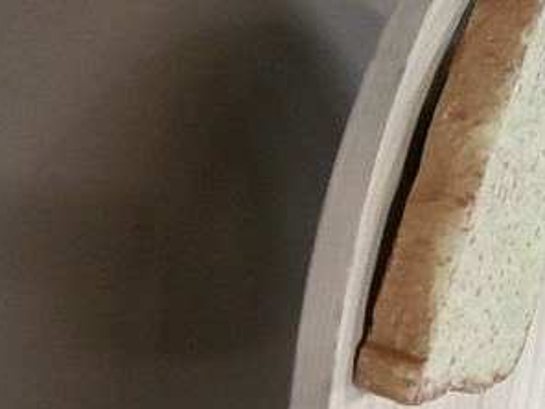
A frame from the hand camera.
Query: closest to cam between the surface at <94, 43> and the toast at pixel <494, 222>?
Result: the toast at pixel <494, 222>
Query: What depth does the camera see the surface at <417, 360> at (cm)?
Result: about 17.0 cm
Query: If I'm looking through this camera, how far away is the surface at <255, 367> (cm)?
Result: about 29.5 cm
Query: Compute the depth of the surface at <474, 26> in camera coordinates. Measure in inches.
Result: about 7.5 in
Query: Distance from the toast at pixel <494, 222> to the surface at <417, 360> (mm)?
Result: about 52 mm
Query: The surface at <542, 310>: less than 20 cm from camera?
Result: no
